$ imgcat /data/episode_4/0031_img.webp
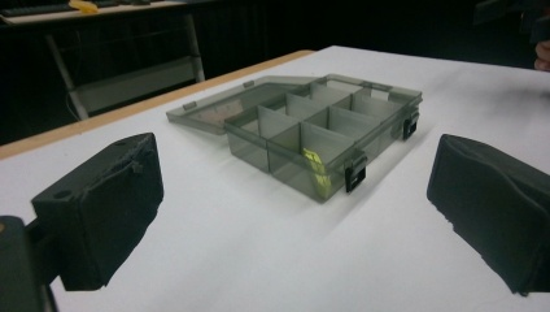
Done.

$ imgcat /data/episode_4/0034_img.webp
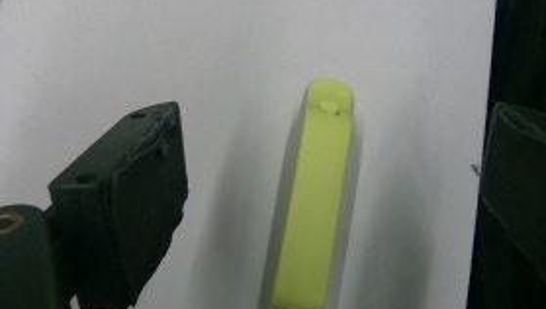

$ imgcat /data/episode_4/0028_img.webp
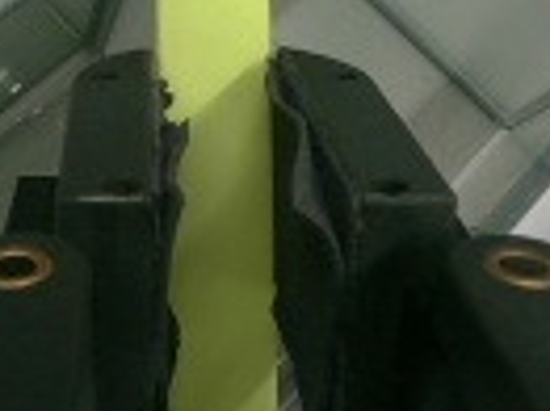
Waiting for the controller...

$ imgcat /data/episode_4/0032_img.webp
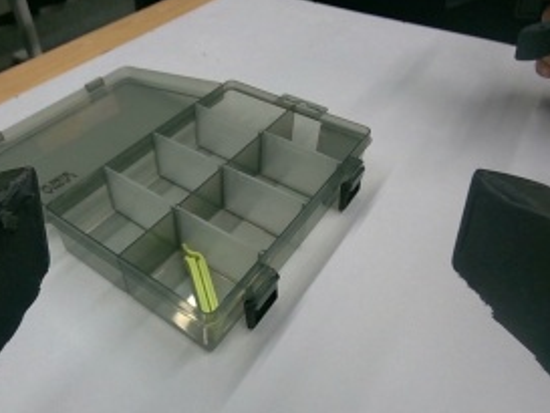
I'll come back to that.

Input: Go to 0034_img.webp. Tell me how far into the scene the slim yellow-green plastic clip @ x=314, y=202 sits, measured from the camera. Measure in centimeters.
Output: 11.6
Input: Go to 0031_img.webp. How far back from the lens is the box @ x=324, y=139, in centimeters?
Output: 26.8
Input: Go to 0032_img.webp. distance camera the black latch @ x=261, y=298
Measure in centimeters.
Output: 23.8
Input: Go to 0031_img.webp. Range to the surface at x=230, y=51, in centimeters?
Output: 269.4
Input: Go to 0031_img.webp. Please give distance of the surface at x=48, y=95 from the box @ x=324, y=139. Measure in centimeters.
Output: 172.4
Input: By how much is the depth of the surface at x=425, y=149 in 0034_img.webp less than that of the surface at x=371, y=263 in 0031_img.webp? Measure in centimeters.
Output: 6.1
